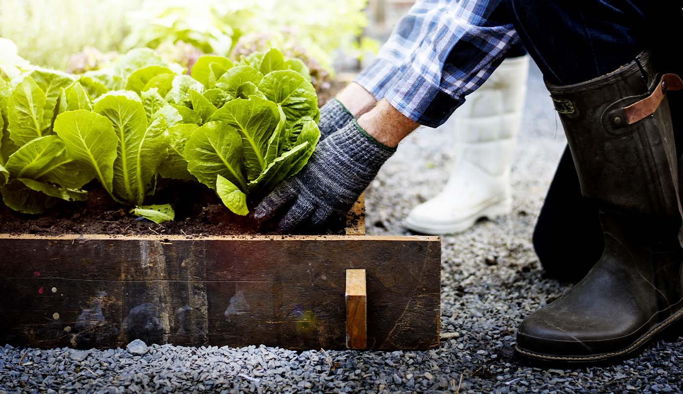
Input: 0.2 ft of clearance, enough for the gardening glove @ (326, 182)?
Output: no
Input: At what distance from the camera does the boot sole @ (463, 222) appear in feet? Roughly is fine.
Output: 6 ft
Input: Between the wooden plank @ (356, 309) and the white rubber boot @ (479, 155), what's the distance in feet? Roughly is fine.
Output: 3 ft
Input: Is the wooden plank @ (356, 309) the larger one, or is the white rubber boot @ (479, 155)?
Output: the white rubber boot
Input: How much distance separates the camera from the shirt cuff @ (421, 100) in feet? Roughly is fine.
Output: 4 ft
